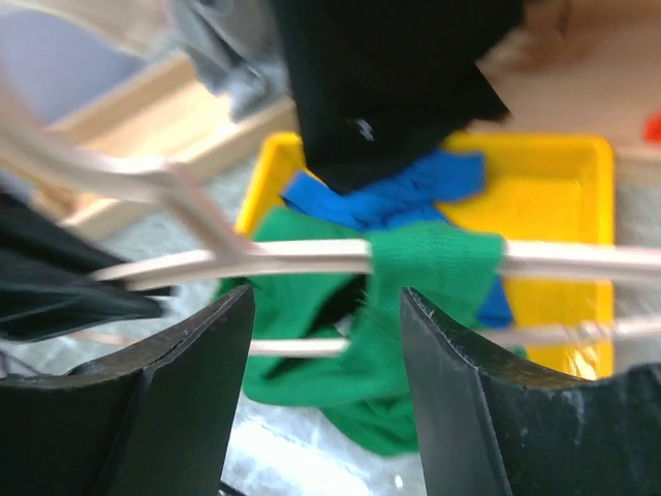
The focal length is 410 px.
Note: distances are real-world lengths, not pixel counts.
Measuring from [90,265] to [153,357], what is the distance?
0.458ft

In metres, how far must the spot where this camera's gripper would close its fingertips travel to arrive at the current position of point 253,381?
0.23

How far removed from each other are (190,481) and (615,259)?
0.15m

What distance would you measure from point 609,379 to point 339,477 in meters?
0.41

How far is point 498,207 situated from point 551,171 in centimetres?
6.4

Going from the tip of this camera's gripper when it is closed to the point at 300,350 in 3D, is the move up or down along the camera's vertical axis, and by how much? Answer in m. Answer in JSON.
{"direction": "down", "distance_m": 0.045}

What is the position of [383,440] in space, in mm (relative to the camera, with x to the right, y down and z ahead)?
(42, 182, 378)

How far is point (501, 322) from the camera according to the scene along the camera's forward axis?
39.1 centimetres

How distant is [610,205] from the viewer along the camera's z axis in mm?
354

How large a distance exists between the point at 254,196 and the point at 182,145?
0.24 m

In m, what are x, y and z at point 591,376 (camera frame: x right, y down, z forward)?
(0.204, 0.106, 0.325)

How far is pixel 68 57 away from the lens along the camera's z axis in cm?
71.1

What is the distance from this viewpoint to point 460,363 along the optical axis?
0.258 feet

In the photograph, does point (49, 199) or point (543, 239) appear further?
point (49, 199)

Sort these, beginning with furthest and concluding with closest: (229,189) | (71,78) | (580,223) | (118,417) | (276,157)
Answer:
1. (71,78)
2. (229,189)
3. (276,157)
4. (580,223)
5. (118,417)

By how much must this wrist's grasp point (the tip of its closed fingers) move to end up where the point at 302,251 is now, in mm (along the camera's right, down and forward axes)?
(-9, -16, 10)

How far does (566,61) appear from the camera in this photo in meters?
0.49

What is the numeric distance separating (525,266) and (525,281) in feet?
0.93

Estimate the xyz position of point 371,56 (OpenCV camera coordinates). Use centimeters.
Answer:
(2.9, -16.7, 35.7)

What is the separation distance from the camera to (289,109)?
1.790ft

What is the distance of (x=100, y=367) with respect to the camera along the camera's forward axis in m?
0.08

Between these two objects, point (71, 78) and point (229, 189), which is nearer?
point (229, 189)

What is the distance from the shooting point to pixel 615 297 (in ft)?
1.25

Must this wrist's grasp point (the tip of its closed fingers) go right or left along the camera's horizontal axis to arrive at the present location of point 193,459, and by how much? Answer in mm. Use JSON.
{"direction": "left", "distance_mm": 28}

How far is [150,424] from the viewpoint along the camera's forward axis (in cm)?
7.1

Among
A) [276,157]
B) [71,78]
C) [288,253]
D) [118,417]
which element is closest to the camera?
[118,417]

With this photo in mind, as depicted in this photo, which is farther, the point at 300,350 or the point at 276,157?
the point at 276,157
